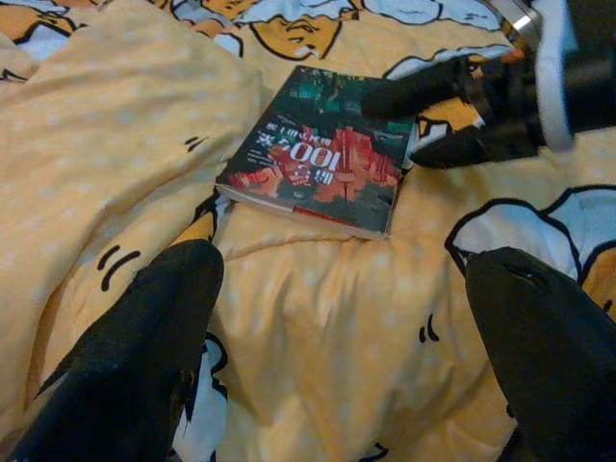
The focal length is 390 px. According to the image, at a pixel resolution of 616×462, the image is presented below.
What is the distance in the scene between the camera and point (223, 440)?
26.6 centimetres

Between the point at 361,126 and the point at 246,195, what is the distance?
130 mm

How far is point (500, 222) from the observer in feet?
0.966

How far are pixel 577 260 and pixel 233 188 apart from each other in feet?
0.869

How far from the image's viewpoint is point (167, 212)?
27.1cm

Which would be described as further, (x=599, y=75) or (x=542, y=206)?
(x=542, y=206)

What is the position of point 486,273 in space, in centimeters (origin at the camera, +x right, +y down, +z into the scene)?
(4.2, 0.9, 9.3)

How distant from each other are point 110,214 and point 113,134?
0.091 m

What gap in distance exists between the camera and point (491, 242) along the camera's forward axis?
0.287 metres

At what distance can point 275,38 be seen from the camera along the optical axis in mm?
481

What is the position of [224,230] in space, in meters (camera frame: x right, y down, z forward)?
(-0.063, -0.003, 0.289)

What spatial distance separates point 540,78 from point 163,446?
0.757 ft

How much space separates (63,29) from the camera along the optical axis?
42.5cm

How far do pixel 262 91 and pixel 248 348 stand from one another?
25.0cm

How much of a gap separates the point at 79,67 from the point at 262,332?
0.279m

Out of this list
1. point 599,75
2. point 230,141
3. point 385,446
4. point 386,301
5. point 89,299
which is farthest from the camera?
point 385,446

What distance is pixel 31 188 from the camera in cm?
28.9

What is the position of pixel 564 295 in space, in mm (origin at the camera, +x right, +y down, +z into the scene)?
(47, 11, 72)

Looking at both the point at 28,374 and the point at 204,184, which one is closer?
the point at 28,374

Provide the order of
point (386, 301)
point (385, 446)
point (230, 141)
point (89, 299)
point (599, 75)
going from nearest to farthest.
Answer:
point (599, 75) < point (89, 299) < point (386, 301) < point (230, 141) < point (385, 446)

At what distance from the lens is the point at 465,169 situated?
1.069ft

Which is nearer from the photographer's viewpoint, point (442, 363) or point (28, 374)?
point (28, 374)

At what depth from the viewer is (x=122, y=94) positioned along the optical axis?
32.8cm
